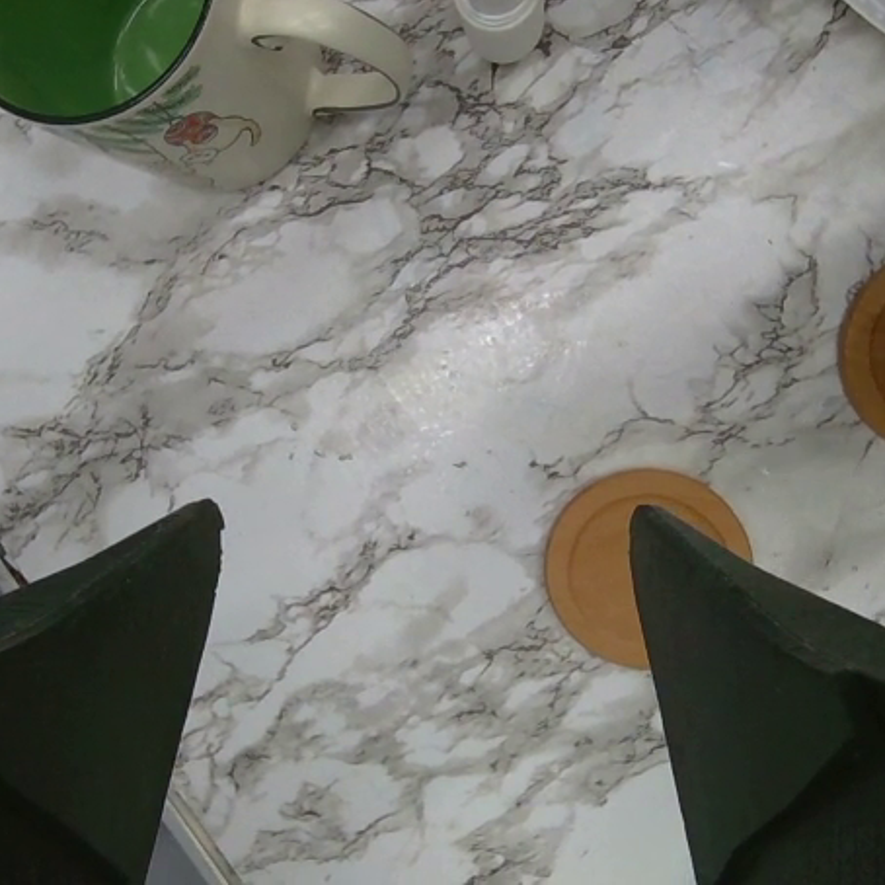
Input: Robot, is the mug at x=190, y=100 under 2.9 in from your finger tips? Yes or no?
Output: No.
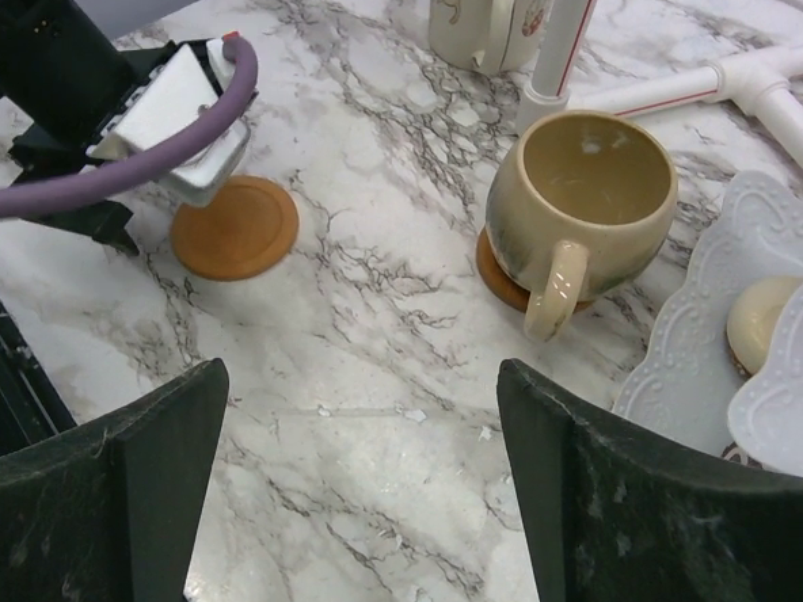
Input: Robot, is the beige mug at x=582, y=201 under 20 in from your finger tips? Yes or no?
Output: Yes.
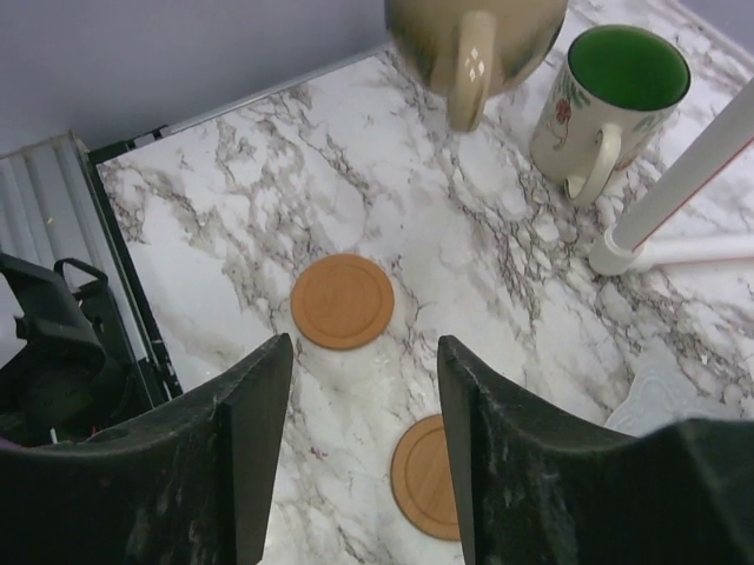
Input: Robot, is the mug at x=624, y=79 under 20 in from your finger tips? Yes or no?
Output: Yes.
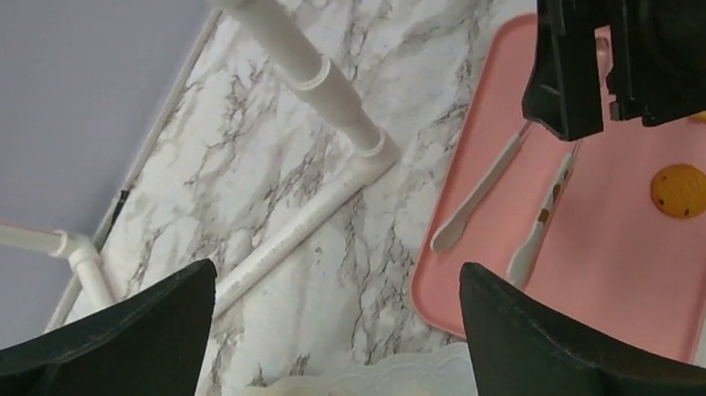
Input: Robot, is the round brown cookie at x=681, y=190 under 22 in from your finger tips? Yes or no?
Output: Yes.
